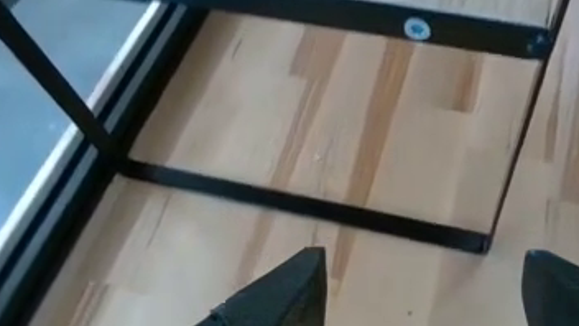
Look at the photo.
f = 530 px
[INFO] point x=234, y=198 depth (inches): 11
[INFO] point x=512, y=280 z-depth (inches): 9
[INFO] depth margin point x=191, y=50 over point x=208, y=211 (inches): 3
